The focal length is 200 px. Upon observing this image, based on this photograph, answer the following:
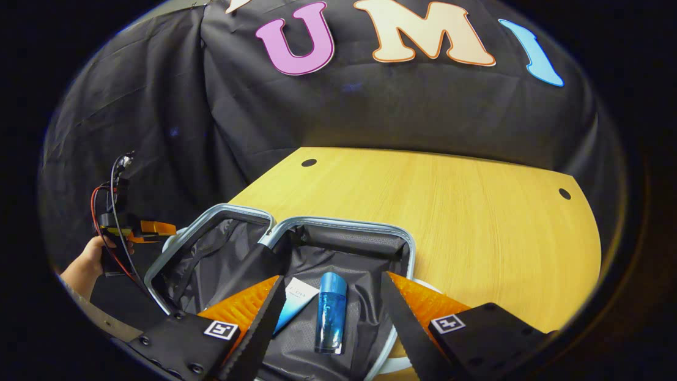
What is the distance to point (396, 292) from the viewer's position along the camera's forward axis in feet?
0.369

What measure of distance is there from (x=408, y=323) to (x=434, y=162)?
0.579 metres

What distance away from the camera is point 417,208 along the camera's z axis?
1.379 ft

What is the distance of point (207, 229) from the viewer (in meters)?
0.388

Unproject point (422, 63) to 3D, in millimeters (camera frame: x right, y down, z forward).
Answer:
(240, -405, 404)

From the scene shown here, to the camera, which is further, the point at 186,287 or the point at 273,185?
the point at 273,185

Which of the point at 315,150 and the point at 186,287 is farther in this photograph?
the point at 315,150

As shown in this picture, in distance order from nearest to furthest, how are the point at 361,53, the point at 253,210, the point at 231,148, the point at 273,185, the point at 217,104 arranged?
the point at 253,210, the point at 361,53, the point at 273,185, the point at 217,104, the point at 231,148

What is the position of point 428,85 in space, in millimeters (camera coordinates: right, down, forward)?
(261, -342, 450)

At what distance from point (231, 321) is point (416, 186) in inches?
19.66

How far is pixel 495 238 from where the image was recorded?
29.6 centimetres

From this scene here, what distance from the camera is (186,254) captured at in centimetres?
34.6

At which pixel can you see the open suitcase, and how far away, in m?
(281, 227), 0.324 m

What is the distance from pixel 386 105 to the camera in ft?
1.784

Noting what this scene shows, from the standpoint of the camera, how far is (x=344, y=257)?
329 mm

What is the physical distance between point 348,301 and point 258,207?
0.384 metres

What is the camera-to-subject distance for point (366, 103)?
1.846 feet

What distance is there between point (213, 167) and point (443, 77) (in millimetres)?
1037
